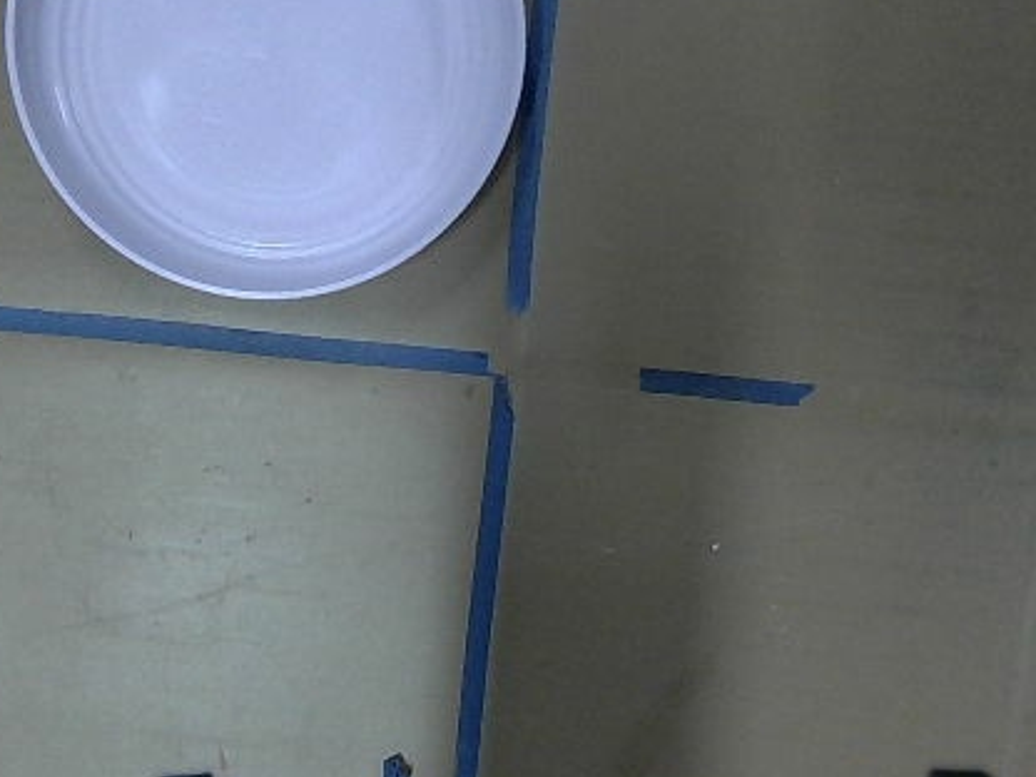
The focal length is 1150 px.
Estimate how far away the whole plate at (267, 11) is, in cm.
44.4
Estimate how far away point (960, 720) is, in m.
0.503
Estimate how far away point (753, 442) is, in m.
0.489
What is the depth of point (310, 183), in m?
0.470
